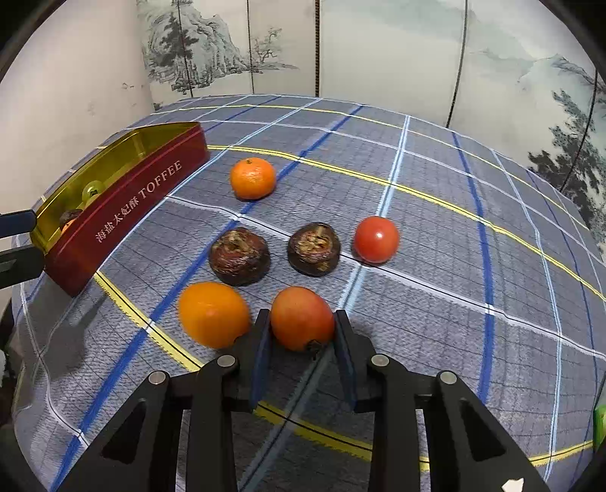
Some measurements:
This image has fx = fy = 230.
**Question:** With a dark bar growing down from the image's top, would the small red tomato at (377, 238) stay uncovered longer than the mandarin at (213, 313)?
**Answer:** No

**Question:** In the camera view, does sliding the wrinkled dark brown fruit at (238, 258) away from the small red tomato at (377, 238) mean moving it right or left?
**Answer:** Left

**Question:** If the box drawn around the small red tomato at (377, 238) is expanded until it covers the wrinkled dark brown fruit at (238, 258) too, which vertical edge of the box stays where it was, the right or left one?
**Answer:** Right

